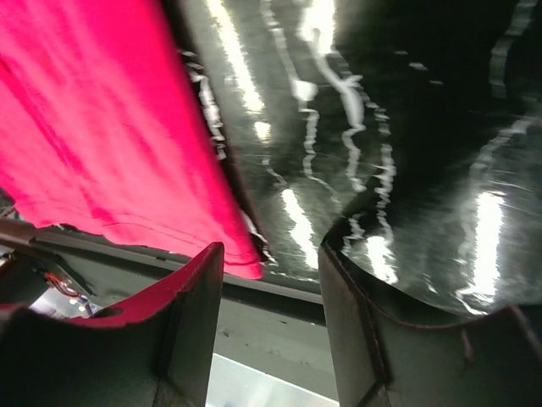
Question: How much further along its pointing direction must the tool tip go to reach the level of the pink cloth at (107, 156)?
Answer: 4.8 centimetres

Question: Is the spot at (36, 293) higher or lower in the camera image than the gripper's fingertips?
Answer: lower

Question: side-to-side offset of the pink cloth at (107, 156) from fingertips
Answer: left by 8.4 centimetres

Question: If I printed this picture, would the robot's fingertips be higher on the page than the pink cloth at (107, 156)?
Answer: no

